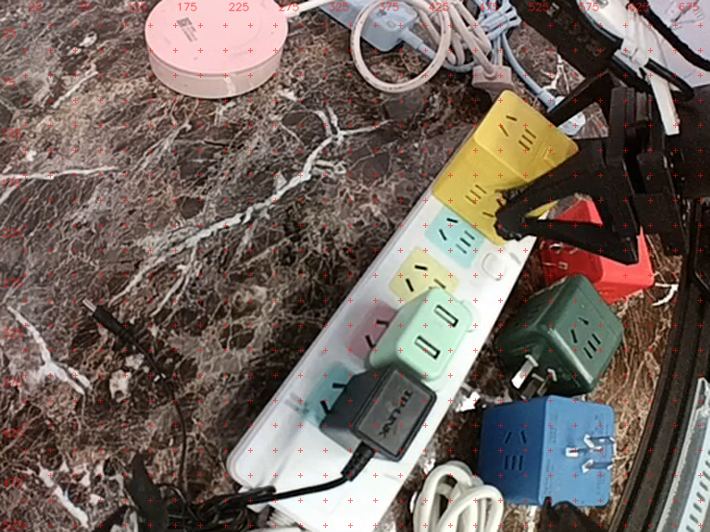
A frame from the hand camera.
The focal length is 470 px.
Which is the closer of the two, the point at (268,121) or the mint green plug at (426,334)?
mint green plug at (426,334)

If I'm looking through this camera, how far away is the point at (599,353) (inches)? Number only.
9.9

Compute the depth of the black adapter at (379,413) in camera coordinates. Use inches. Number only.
7.0

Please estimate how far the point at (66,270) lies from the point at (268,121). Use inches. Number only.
6.5

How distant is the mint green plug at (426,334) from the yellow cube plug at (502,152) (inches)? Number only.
4.4

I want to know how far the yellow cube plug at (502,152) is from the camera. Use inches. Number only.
9.5

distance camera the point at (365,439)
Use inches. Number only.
6.8

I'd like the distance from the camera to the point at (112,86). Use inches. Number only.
11.1

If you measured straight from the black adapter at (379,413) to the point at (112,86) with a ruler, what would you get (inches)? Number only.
10.9

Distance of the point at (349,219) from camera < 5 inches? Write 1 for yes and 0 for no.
0

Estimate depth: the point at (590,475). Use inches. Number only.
8.6

